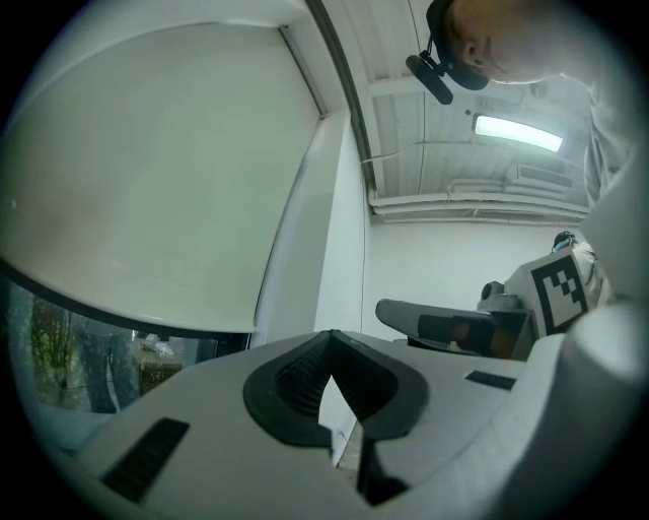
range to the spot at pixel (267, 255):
48.3 centimetres
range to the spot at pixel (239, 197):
37.4 centimetres
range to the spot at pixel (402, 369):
6.0 centimetres
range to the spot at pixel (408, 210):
170.4 centimetres
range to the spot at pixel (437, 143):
115.9 centimetres
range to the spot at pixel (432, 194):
145.3 centimetres
